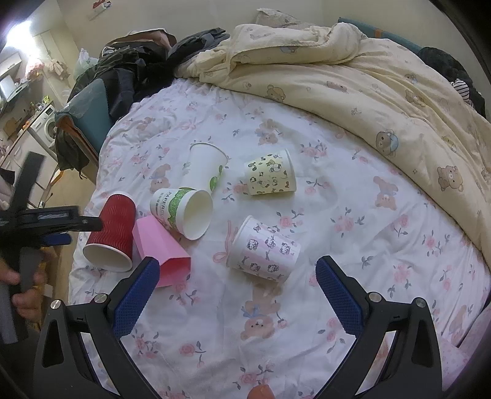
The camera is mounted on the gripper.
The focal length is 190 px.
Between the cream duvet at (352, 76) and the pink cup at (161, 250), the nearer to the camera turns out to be the pink cup.
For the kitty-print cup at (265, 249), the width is 74 millimeters.
